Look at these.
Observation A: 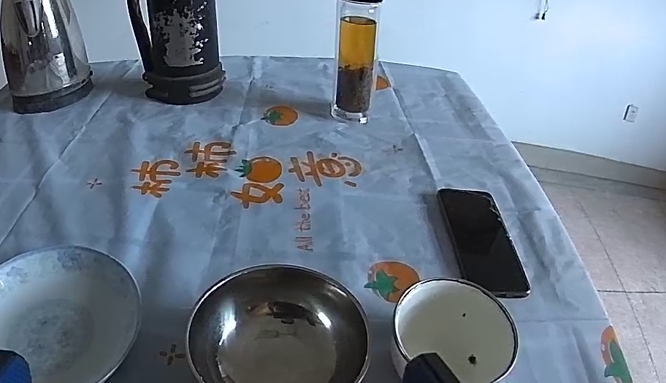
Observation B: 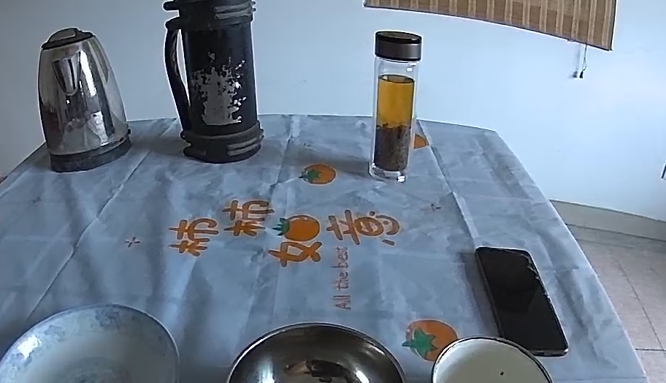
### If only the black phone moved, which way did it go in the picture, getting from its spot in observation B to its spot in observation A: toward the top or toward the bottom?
toward the top

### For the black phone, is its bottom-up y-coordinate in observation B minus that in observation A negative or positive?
negative

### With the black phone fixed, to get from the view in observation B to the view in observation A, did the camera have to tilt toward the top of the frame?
no

